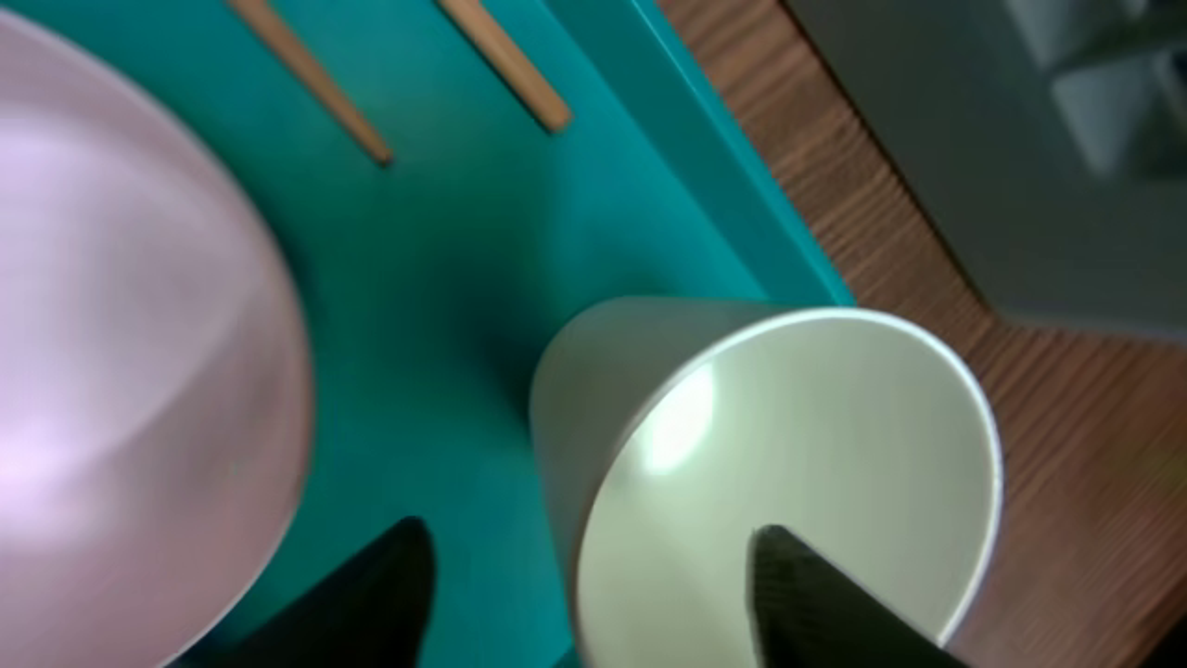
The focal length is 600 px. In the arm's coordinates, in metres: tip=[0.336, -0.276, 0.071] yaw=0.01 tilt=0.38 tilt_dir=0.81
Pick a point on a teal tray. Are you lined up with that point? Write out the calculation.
Teal tray: at (464, 334)
Going straight down, the gripper lands at: (589, 549)
Error right in the image: about -0.015 m
Error up in the image: about 0.021 m
Image right, in the arm's axes = (cos(yaw), sin(yaw)) = (cos(0.01), sin(0.01)) = (1.000, 0.010)
Image up, in the arm's axes = (-sin(yaw), cos(yaw)) = (-0.010, 1.000)
Move = error right * image right + error up * image up = -0.015 * (1.000, 0.010) + 0.021 * (-0.010, 1.000) = (-0.015, 0.021) m
Goal = tip + move = (0.336, -0.276) + (-0.015, 0.021) = (0.321, -0.255) m
Distance to move = sqrt((-0.015)^2 + 0.021^2) = 0.026 m
Lined up (within 0.02 m)? 0.026 >= 0.02, so no
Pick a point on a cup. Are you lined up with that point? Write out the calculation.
Cup: at (744, 462)
Going straight down, the gripper lands at: (589, 549)
Error right in the image: about 0.053 m
Error up in the image: about -0.010 m, ignoring height (the point only appears above the landing spot because of the viewpoint)
Image right, in the arm's axes = (cos(yaw), sin(yaw)) = (cos(0.01), sin(0.01)) = (1.000, 0.010)
Image up, in the arm's axes = (-sin(yaw), cos(yaw)) = (-0.010, 1.000)
Move = error right * image right + error up * image up = 0.053 * (1.000, 0.010) + (-0.010) * (-0.010, 1.000) = (0.053, -0.009) m
Goal = tip + move = (0.336, -0.276) + (0.053, -0.009) = (0.389, -0.285) m
Distance to move = sqrt(0.053^2 + (-0.009)^2) = 0.054 m
Lined up (within 0.02 m)? 0.054 >= 0.02, so no
